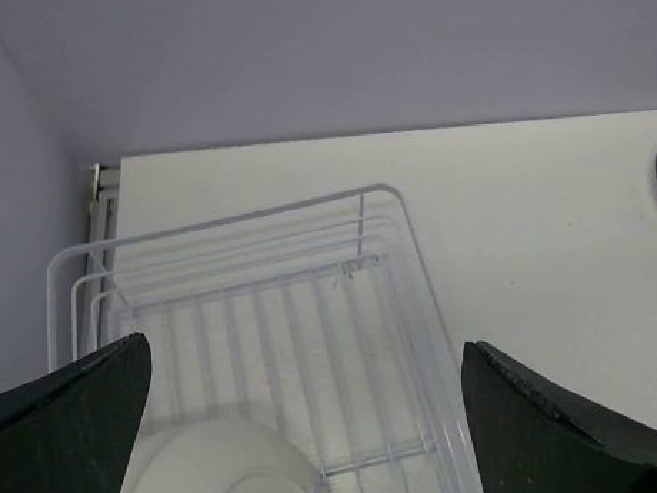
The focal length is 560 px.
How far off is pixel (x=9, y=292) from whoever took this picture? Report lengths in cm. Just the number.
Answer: 46.4
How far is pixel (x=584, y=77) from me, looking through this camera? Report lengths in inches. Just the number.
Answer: 24.6
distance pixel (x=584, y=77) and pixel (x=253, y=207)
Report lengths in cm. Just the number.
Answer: 39.2
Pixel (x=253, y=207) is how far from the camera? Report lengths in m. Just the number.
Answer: 0.620
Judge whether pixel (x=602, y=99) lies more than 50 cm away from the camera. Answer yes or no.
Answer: yes
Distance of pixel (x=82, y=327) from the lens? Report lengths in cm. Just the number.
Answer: 54.8
